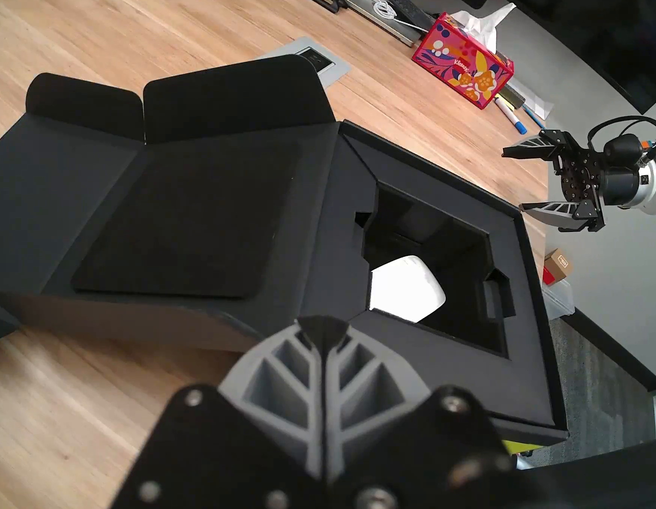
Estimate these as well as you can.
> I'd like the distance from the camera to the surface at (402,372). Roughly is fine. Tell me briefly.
The camera is 9 centimetres from the surface at (402,372).
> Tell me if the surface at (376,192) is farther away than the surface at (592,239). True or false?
false
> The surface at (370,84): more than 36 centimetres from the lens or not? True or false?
true
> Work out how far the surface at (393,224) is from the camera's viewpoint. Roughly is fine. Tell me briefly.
I'd estimate 33 centimetres.
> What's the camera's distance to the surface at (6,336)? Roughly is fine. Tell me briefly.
Maybe 25 centimetres.
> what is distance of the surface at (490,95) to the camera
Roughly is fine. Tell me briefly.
Somewhere near 85 centimetres.
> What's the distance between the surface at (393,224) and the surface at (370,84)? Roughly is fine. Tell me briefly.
I'd say 48 centimetres.
